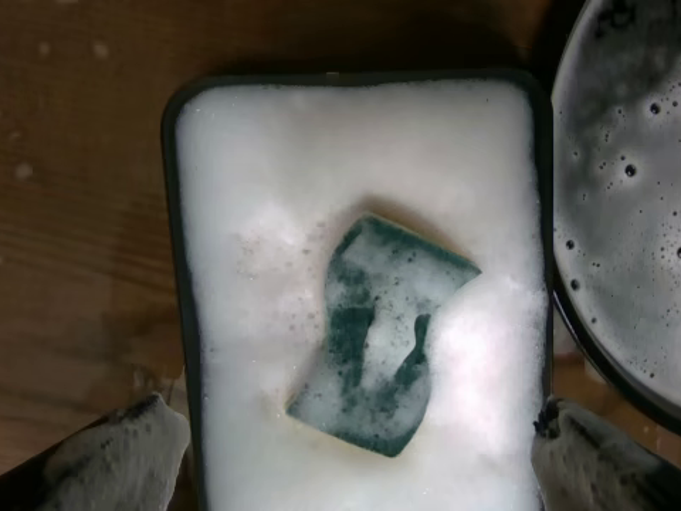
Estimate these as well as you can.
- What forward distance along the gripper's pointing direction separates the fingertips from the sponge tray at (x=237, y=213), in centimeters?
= 15
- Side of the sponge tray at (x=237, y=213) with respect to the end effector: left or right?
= left
